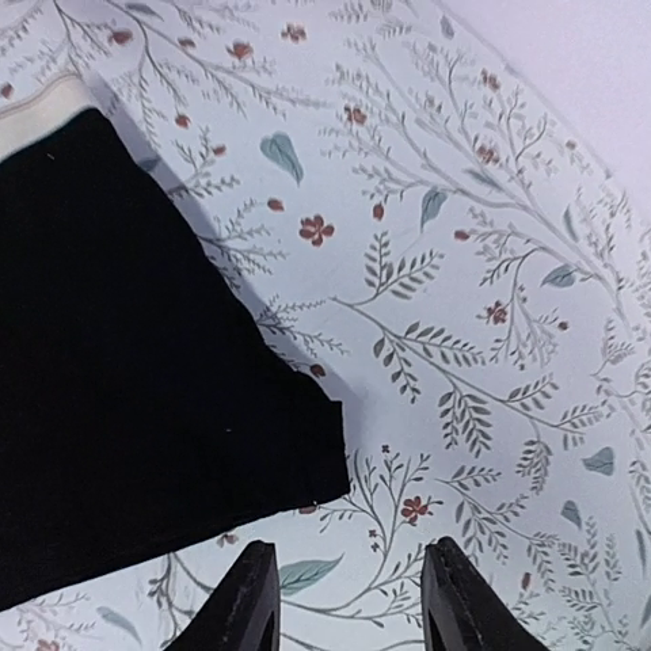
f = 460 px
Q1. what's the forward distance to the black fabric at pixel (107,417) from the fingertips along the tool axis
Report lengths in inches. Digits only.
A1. 2.9

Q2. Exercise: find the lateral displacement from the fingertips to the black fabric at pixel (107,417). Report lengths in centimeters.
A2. left by 9.7

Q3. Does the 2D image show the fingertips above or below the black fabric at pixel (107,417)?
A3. below

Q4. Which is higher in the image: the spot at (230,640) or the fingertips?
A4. the fingertips

